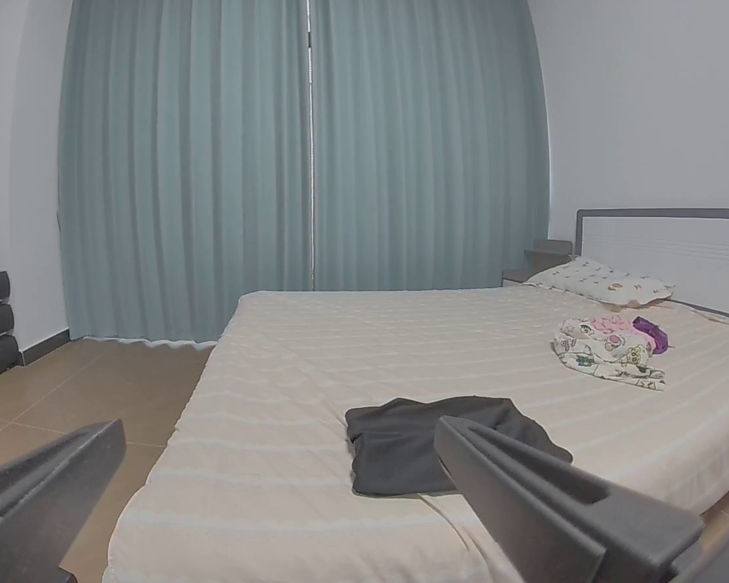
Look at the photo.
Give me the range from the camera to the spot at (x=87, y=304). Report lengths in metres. Around 1.76 metres
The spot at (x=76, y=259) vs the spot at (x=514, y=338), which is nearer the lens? The spot at (x=514, y=338)
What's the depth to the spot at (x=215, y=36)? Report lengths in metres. Around 1.60 metres
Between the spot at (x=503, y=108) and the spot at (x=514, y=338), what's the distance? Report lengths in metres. Around 1.78 metres
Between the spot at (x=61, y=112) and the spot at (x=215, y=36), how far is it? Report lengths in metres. Around 1.15 metres
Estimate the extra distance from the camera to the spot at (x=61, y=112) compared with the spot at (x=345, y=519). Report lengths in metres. Around 1.06 metres
